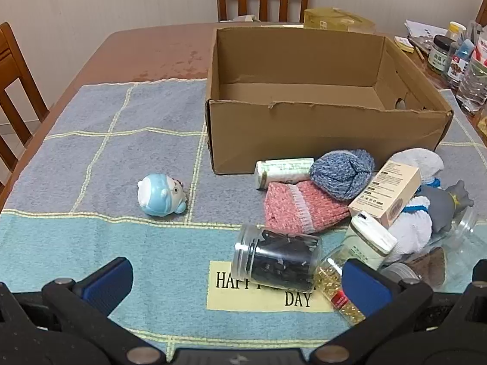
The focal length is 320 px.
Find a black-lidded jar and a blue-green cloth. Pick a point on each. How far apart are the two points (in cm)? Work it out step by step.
Black-lidded jar: pixel (266, 257), depth ~ 26.7 cm
Blue-green cloth: pixel (72, 214), depth ~ 34.4 cm
Gap across the image ~ 22.2 cm
Depth gap = 34.4 - 26.7 = 7.7 cm
Distance = sqrt(gap across the image**2 + depth gap**2) = sqrt(22.2**2 + 7.7**2) = 23.5 cm
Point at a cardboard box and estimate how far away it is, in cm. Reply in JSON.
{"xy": [288, 92], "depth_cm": 50.5}
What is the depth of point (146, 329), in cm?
26.2
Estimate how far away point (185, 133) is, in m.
0.443
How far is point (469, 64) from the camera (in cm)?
46.8
